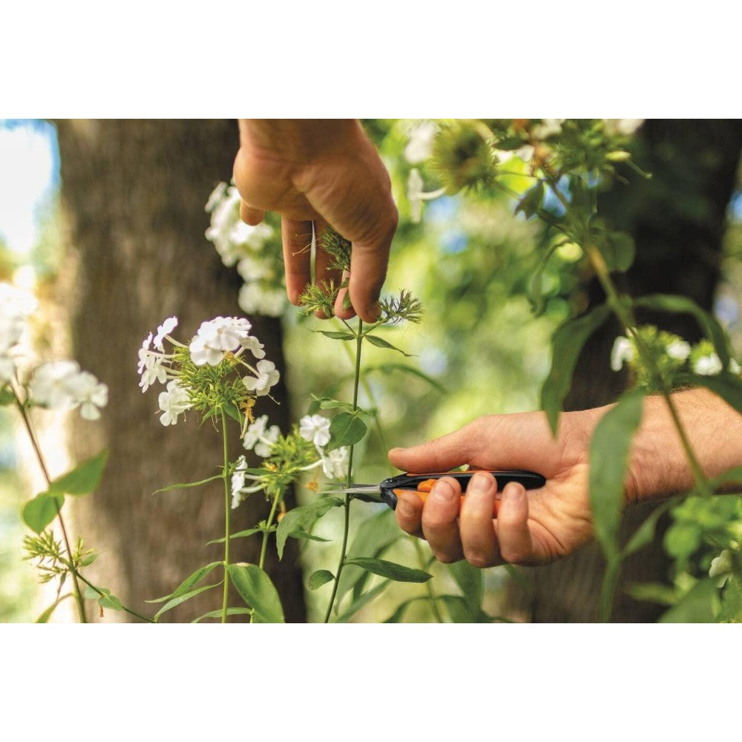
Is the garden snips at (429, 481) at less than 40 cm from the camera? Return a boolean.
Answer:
False
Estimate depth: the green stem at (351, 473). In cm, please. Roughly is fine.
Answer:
76 cm
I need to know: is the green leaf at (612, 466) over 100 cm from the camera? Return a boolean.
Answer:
False
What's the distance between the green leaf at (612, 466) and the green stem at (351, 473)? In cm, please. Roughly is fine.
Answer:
27 cm
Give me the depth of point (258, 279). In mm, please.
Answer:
939 mm
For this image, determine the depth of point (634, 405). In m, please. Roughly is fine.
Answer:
0.54 m
